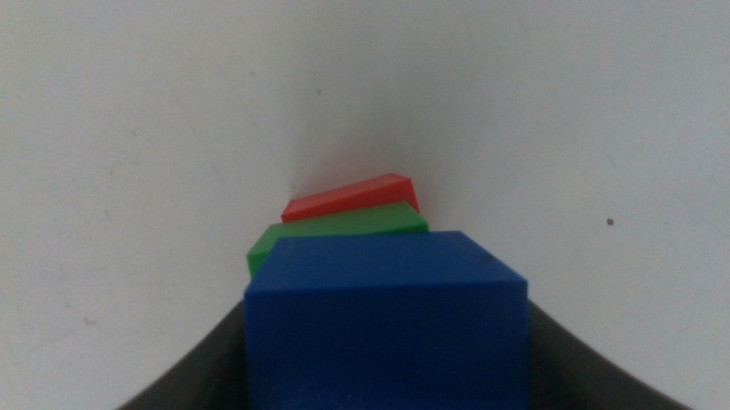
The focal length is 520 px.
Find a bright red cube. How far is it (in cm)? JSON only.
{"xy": [348, 198], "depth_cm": 21.3}
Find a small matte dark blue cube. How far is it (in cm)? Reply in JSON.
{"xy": [387, 319], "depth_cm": 9.4}
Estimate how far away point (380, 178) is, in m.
0.230
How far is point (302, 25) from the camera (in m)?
0.223
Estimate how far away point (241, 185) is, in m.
0.229
